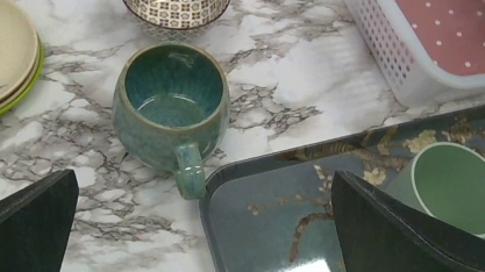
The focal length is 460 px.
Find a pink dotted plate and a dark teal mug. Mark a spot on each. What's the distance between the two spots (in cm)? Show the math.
Pink dotted plate: at (464, 21), depth ≈ 57.8 cm
Dark teal mug: at (171, 101), depth ≈ 45.8 cm
Gap in the image plane ≈ 37.7 cm
Depth gap = 57.8 - 45.8 = 12.0 cm
Total distance = sqrt(gap in the image plane^2 + depth gap^2) = sqrt(37.7^2 + 12.0^2) = 39.6 cm
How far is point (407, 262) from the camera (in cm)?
9.1
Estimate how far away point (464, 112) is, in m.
0.51
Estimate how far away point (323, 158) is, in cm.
46.3
